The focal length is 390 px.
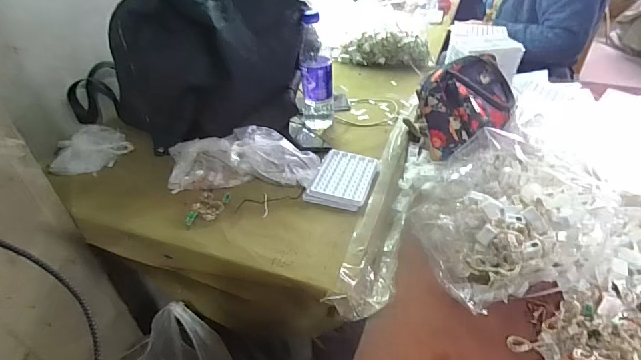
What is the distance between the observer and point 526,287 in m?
0.525

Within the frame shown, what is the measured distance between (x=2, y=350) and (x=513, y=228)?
29.28 inches

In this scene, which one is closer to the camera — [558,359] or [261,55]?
[558,359]

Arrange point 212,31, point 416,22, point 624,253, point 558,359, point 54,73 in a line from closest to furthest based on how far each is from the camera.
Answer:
point 558,359
point 624,253
point 212,31
point 54,73
point 416,22

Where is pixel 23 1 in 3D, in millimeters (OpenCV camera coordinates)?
(-566, -339, 746)

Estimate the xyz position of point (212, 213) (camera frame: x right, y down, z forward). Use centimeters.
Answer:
(-17.4, 5.4, 62.1)

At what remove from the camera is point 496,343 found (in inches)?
18.83

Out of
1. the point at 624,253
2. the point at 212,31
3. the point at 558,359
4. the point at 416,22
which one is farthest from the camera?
the point at 416,22

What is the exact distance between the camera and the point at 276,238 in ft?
1.872

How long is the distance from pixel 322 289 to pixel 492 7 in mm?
1367

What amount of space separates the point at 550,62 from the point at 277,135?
0.989m

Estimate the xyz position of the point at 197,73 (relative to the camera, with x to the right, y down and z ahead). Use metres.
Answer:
(-0.211, -0.183, 0.669)

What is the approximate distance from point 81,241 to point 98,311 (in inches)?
5.30

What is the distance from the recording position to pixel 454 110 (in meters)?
0.683

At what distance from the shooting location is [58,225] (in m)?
0.614

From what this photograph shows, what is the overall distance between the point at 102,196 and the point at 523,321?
0.688 m

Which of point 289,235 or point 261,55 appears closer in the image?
point 289,235

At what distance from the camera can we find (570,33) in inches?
45.96

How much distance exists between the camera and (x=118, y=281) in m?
0.872

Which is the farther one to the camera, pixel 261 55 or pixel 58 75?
pixel 58 75

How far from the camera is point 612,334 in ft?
1.390

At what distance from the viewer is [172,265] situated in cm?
57.6

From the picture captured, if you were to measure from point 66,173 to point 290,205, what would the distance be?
453 mm
